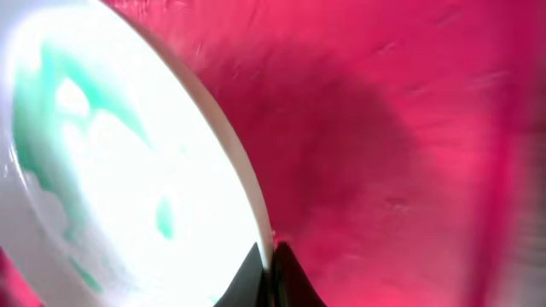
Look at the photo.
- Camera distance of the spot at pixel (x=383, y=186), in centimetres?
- 17.1 cm
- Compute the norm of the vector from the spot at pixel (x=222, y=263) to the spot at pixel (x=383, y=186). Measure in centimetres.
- 11.0 cm
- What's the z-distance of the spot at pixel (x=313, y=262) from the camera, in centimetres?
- 18.9 cm
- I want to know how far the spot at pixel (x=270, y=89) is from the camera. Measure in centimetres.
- 18.3 cm
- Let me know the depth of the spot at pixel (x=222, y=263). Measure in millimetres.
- 112 mm
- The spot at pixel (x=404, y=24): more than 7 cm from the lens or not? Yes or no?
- Yes
